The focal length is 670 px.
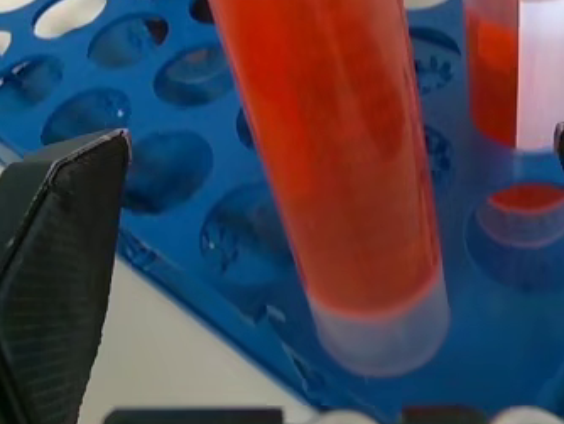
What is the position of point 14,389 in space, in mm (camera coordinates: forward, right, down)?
(67, -26, 17)

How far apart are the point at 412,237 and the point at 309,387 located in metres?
0.071

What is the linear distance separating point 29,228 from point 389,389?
3.28 inches

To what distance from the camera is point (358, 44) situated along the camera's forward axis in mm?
86

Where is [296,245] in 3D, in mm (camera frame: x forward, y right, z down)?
(118, 3, 6)

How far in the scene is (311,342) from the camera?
14.1cm

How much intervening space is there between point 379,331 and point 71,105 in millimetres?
125

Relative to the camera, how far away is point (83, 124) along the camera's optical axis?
0.201 metres

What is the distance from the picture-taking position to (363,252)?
0.365 feet

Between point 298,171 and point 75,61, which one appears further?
point 75,61

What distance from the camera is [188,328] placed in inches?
7.85

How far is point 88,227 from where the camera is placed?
8.6 cm

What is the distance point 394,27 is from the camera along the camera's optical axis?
8.9cm

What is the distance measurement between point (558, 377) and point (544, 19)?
0.066 m

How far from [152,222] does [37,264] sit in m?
0.096

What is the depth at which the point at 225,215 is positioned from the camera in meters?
0.164

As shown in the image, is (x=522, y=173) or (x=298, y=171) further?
(x=522, y=173)

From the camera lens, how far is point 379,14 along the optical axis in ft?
0.279

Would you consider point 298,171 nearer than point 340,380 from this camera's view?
Yes

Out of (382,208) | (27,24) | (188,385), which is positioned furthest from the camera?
(27,24)

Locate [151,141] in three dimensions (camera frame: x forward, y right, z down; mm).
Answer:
(183, -36, -20)

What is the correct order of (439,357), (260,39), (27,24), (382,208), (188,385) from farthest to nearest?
(27,24) → (188,385) → (439,357) → (382,208) → (260,39)
